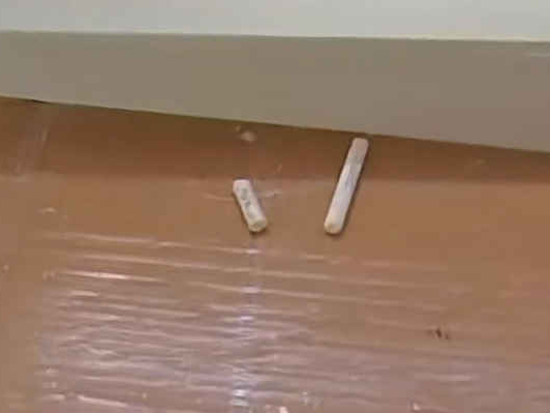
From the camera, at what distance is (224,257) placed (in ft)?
1.724

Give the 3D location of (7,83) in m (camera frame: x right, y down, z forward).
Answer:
(-0.220, -0.101, 0.608)

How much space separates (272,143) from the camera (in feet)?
1.943

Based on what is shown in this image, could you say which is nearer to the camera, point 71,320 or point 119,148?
point 71,320

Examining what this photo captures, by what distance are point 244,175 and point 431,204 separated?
0.464 ft

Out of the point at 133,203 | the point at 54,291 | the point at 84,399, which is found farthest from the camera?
the point at 133,203

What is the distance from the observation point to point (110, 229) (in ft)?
1.741

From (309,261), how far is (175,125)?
0.530 feet

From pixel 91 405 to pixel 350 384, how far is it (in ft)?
0.522

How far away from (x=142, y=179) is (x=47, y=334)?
0.465ft

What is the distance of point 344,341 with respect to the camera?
1.595 feet

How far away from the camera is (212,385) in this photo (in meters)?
0.461

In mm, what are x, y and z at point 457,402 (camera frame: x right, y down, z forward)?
(112, 120, 464)

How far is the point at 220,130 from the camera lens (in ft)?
1.960

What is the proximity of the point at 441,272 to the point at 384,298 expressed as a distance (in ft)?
0.157

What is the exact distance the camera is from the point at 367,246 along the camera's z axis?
0.533 meters

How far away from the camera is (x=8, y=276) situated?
19.71 inches

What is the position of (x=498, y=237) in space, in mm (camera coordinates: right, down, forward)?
(162, 22, 546)

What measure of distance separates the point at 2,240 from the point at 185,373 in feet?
0.547

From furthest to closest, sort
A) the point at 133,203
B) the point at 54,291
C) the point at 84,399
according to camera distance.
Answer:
the point at 133,203, the point at 54,291, the point at 84,399

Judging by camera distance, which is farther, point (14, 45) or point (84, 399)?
point (14, 45)

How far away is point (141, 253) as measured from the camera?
1.715 ft

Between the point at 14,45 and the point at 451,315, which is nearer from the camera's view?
the point at 451,315
